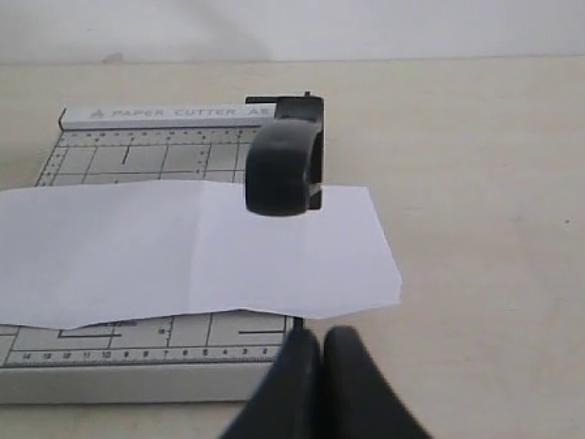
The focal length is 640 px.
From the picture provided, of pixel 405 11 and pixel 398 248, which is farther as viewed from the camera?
pixel 405 11

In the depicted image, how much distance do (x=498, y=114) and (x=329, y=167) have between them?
0.507ft

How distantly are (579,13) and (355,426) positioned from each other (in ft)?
1.873

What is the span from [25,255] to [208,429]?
0.494 feet

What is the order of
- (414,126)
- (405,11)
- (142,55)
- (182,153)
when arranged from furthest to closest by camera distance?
1. (142,55)
2. (405,11)
3. (414,126)
4. (182,153)

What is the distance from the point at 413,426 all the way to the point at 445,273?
13.18 inches

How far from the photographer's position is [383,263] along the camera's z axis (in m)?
0.369

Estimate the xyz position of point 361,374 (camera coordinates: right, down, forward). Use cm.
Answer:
(1.0, 2.3, 9.9)

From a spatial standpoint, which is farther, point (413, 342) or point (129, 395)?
point (413, 342)

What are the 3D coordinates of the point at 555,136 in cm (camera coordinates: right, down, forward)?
(20.8, -6.6, 50.2)

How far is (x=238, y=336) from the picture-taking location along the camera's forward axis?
13.41 inches

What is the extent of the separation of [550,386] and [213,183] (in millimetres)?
237

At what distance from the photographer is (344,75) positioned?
587mm

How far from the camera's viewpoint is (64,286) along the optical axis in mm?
368

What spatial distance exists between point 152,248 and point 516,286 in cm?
22.3

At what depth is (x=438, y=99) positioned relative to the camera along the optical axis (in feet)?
1.799

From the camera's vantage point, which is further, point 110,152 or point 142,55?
point 142,55

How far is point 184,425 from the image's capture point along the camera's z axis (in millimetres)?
348

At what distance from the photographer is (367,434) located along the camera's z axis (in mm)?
82

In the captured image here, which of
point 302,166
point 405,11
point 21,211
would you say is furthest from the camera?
point 405,11

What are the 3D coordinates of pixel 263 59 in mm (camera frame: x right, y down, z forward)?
(-28, -153, 613)

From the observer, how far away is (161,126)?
478mm

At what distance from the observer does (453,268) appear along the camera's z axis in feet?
1.353
